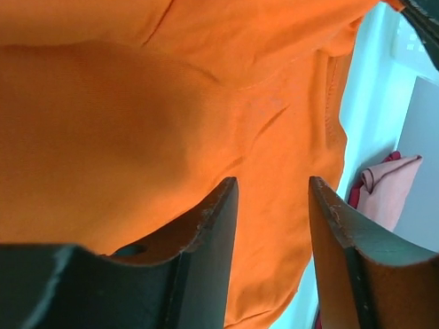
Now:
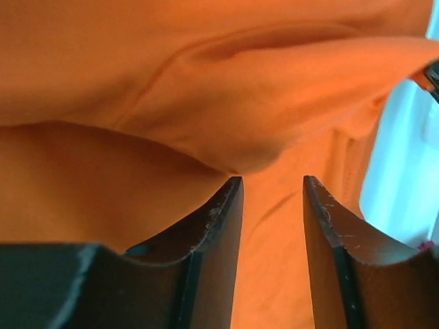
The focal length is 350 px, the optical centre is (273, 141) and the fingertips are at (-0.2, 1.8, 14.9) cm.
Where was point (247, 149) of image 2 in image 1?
[248, 66]
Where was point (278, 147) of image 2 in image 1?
[273, 66]
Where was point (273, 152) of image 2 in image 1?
[269, 70]
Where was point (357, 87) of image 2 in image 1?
[342, 7]
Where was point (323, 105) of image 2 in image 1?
[313, 26]
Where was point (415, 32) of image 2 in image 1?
out of view
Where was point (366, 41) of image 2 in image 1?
out of view
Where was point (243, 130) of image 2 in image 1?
[244, 48]
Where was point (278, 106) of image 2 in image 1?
[277, 26]
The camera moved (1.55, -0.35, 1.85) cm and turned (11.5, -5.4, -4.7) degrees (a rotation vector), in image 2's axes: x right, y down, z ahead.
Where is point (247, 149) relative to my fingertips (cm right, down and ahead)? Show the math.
Match in image 1: (248, 66)
Lens distortion: small
With the camera's turn undone = (248, 66) rotated by (-11.5, 5.4, 4.7) degrees = (285, 137)
Disparity in x = 285 - 247 = 38 px
Pixels from centre = 285 - 273 = 12 px
Depth = (focal length × move right - pixels from centre × move ahead) / disparity = (350 × 1.55 - 12 × 1.85) / 38 = (542.5 - 22.2) / 38 = 520.3 / 38 = 13.7 cm
Right of the camera = (x - centre x) × depth / focal length = (247 - 273) × 13.7 / 350 = -1.0 cm
Down from the camera = (y - centre y) × depth / focal length = (149 - 141) × 13.7 / 350 = 0.3 cm
From the fingertips = (right, down, depth) - fingertips = (-1.0, 0.3, 13.7) - (-0.2, 1.8, 14.9) = (-0.8, -1.5, -1.2) cm
Between the fingers? no
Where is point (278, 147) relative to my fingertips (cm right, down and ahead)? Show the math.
Match in image 1: (273, 66)
Lens distortion: small
With the camera's turn undone = (273, 66) rotated by (-11.5, 5.4, 4.7) degrees = (309, 139)
Disparity in x = 309 - 278 = 31 px
Pixels from centre = 309 - 273 = 36 px
Depth = (focal length × move right - pixels from centre × move ahead) / disparity = (350 × 1.55 - 36 × 1.85) / 31 = (542.5 - 66.6) / 31 = 475.9 / 31 = 15.4 cm
Right of the camera = (x - centre x) × depth / focal length = (278 - 273) × 15.4 / 350 = 0.2 cm
Down from the camera = (y - centre y) × depth / focal length = (147 - 141) × 15.4 / 350 = 0.3 cm
From the fingertips = (right, down, depth) - fingertips = (0.2, 0.3, 15.4) - (-0.2, 1.8, 14.9) = (0.4, -1.5, 0.5) cm
Between the fingers? maybe
